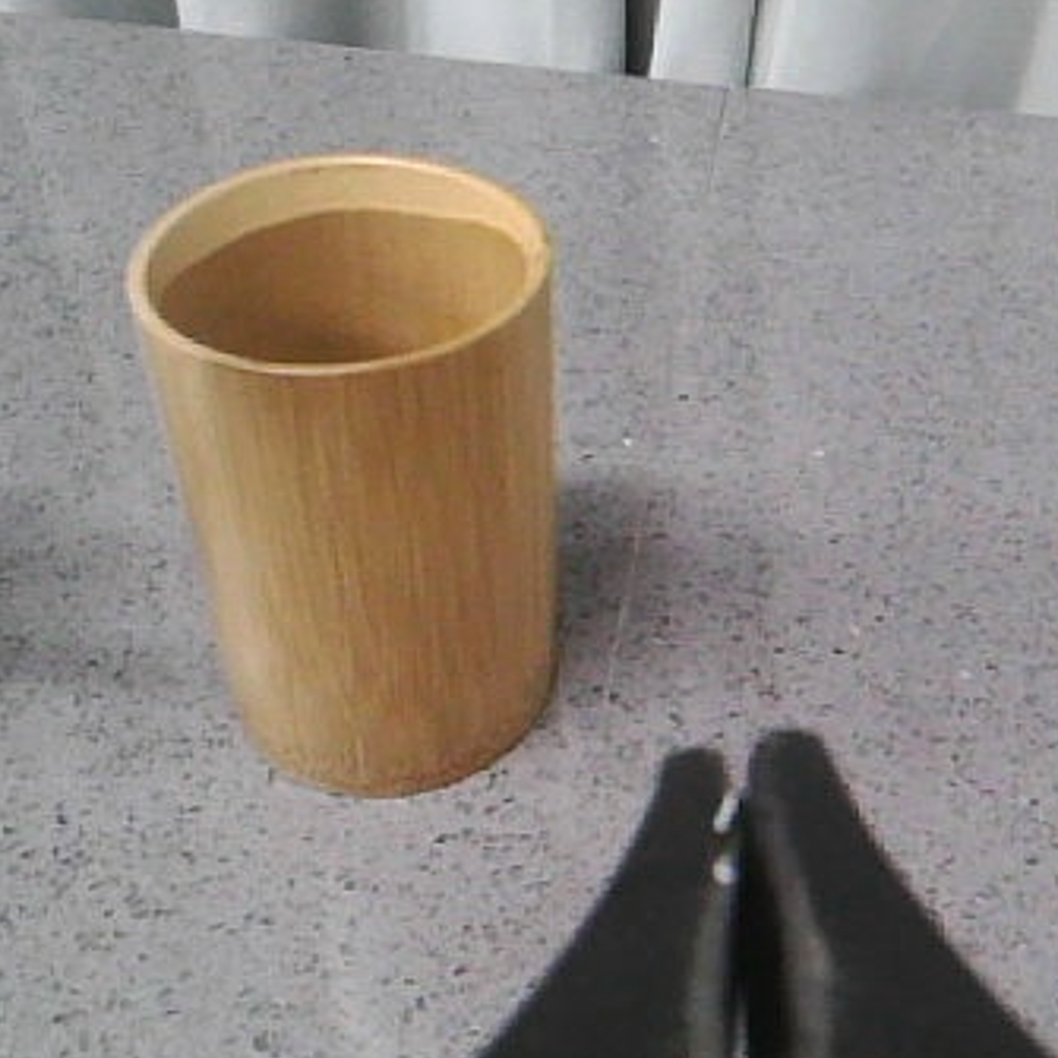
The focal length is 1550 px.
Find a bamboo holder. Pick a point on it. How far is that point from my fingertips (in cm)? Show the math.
Where the fingertips would meet: pixel (777, 860), depth ≈ 11.7 cm
Bamboo holder: pixel (345, 311), depth ≈ 35.9 cm
Forward = object depth - fingertip depth = 35.9 - 11.7 = 24.2 cm
Right of the fingertips ≈ -9.3 cm
Down from the fingertips ≈ -6.0 cm
Total distance = √(forward² + right² + down²) = √(24.2² + (-9.3)² + (-6.0)²) = 26.6 cm
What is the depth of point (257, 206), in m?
0.334
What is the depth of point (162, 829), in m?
0.357
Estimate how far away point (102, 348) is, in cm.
49.1
